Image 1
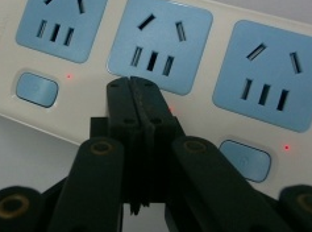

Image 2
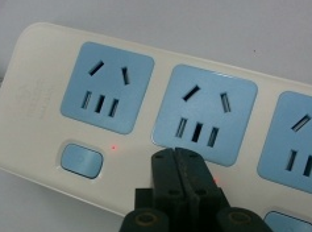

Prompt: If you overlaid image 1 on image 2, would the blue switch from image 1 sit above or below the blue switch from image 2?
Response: above

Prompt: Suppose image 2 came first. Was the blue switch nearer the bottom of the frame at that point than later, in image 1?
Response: yes

